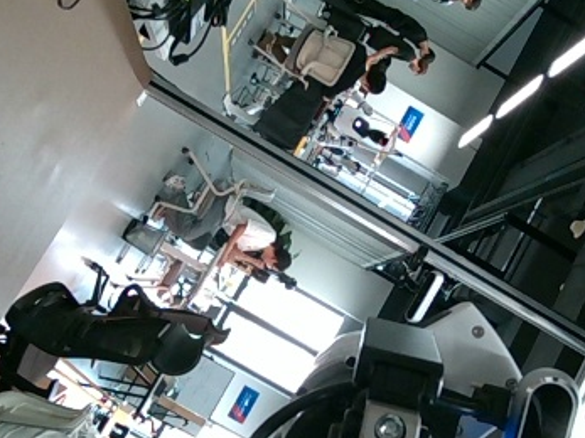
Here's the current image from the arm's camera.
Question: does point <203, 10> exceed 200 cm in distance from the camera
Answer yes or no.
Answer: No.

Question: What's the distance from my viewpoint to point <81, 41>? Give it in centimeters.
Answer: Approx. 103.3 cm.

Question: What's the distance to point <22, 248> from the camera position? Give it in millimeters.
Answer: Approx. 1243 mm.

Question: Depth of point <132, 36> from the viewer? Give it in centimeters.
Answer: Approx. 121.6 cm.

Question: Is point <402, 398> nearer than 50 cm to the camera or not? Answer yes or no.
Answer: Yes.

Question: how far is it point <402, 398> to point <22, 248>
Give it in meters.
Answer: Approx. 1.116 m.

